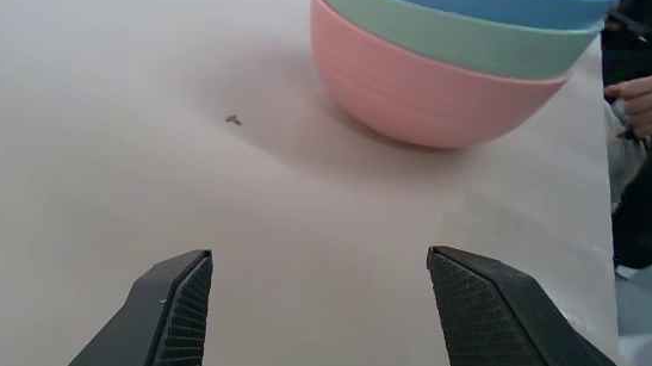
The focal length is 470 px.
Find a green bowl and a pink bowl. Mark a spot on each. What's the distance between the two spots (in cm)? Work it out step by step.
Green bowl: at (491, 48), depth ≈ 18.7 cm
Pink bowl: at (415, 99), depth ≈ 21.2 cm
Difference in the image plane ≈ 2.8 cm
Depth difference = 21.2 − 18.7 = 2.5 cm
Total distance = √(difference in the image plane² + depth difference²) = √(2.8² + 2.5²) = 3.8 cm
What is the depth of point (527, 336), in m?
0.065
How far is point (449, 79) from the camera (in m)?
0.199
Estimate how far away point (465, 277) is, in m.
0.085
